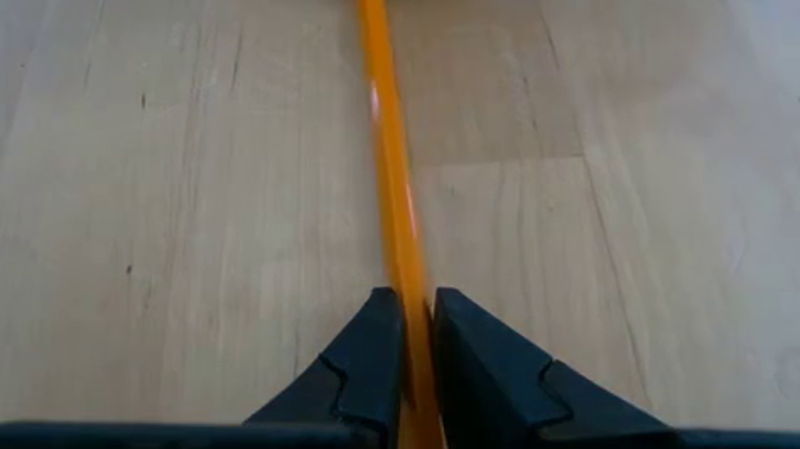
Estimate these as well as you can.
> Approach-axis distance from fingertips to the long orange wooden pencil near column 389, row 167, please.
Approximately 1.0 centimetres
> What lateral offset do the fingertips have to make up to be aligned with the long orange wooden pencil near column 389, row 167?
Left by 0.3 centimetres
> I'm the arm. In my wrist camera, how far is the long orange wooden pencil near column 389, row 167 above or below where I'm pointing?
Up by 2.8 centimetres
